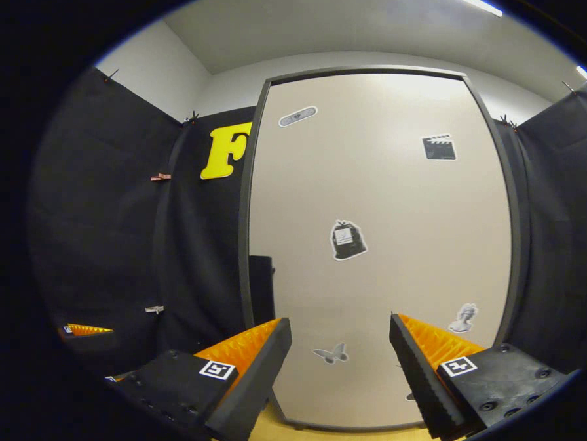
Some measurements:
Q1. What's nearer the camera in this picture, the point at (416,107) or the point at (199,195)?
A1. the point at (416,107)

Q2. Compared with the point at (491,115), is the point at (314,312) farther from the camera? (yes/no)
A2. no

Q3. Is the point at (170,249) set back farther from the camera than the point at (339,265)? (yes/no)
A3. yes

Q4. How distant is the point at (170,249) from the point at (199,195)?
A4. 27.3 cm

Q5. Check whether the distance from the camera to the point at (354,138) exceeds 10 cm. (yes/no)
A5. yes

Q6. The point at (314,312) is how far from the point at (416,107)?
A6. 31.5 cm

